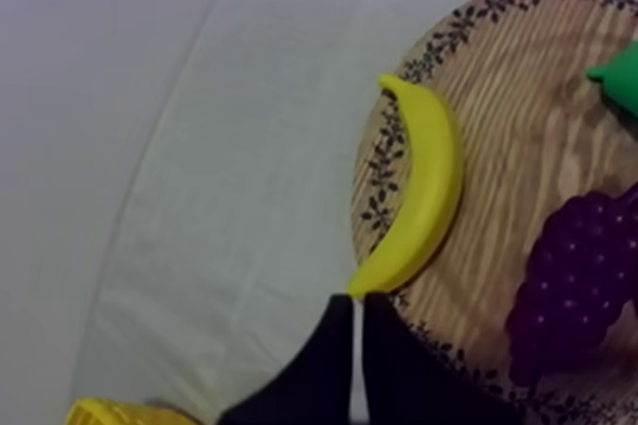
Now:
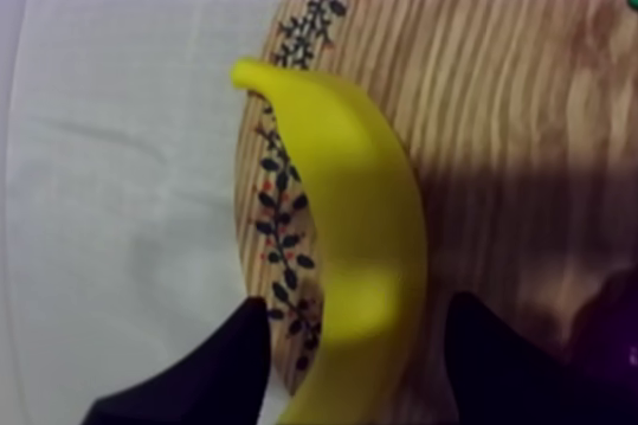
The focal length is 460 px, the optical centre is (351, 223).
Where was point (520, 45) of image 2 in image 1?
[527, 92]
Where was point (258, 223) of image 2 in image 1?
[370, 162]
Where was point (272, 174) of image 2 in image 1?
[385, 137]
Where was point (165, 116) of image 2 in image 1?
[318, 101]
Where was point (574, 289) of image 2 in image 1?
[539, 219]
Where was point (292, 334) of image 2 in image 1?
[374, 229]
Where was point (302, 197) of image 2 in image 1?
[400, 151]
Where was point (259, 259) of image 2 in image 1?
[365, 183]
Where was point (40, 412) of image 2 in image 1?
[114, 312]
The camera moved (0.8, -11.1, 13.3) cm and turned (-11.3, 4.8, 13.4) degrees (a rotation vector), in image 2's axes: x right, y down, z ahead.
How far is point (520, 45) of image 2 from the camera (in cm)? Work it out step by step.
Same point in image 1: (527, 92)
Lens distortion: too large to triangulate
Depth by eye ~ 15.4 cm
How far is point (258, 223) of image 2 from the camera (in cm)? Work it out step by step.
Same point in image 1: (370, 162)
Lens distortion: small
Without the rotation = (370, 162) rotated by (11.3, -4.8, -13.4) degrees = (305, 68)
Disparity in y = 68 - 223 = -155 px
Pixels from centre = 68 - 223 = -155 px
Depth = (focal length * move down - pixels from centre * move ahead) / disparity = (460 * (-11.1) - (-155) * 13.3) / (-155) = (-5106 - (-2061.5)) / (-155) = -3044.5 / (-155) = 19.6 cm
